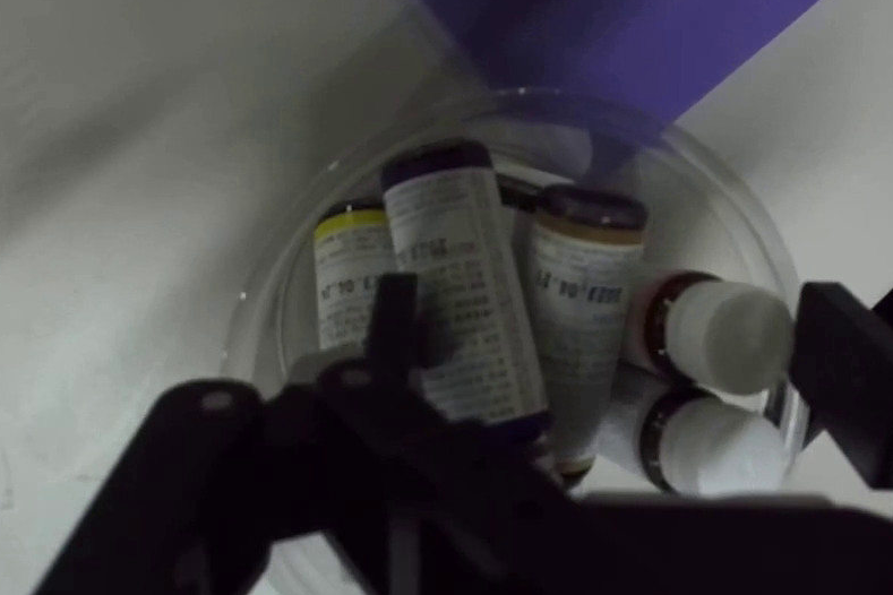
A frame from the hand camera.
After swapping the purple-banded bottle at 466,287 with the white-capped bottle at 731,336, is the purple-banded bottle at 466,287 on the right or left side of the white-capped bottle at 731,336, as seen by the camera? Format: JSON -> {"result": "right"}
If the arm must grab whichever item is horizontally nearer the left edge of the image, which does it take, the purple-banded bottle at 466,287 or the white-capped bottle at 731,336? Format: JSON -> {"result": "the purple-banded bottle"}
Suppose a robot must pull the brown-banded bottle at 585,299, not push it, so it ends up further off-centre in the image. Which side of the brown-banded bottle at 585,299 should the gripper hold, left or right? Format: JSON -> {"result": "right"}
Which vertical rule-of-thirds line is the brown-banded bottle at 585,299 nearer to: left or right? Format: JSON -> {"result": "right"}
